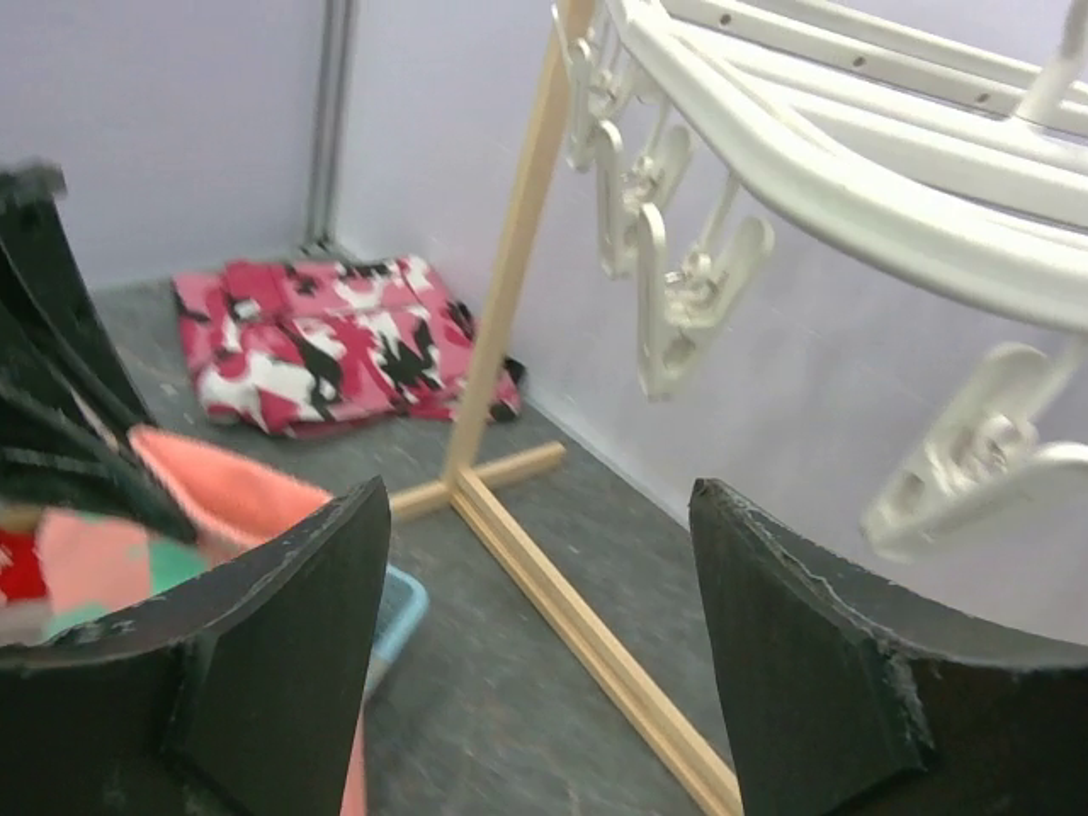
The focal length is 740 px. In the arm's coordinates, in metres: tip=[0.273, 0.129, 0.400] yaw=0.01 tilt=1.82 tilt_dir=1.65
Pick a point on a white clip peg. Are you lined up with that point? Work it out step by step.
White clip peg: pixel (978, 476)
Where the gripper would land, going straight down: below the picture
Error right in the picture ~ 0.081 m
Error up in the picture ~ -0.004 m
Picture right, in the arm's axes = (cos(yaw), sin(yaw)) = (cos(0.01), sin(0.01)) = (1.000, 0.010)
Picture up, in the arm's axes = (-sin(yaw), cos(yaw)) = (-0.010, 1.000)
Move = error right * picture right + error up * picture up = 0.081 * (1.000, 0.010) + (-0.004) * (-0.010, 1.000) = (0.081, -0.003) m
Target = tip + move = (0.273, 0.129) + (0.081, -0.003) = (0.354, 0.126) m
Length of the move = sqrt(0.081**2 + (-0.003)**2) = 0.081 m
Lined up (within 0.02 m)? 0.081 >= 0.02, so no
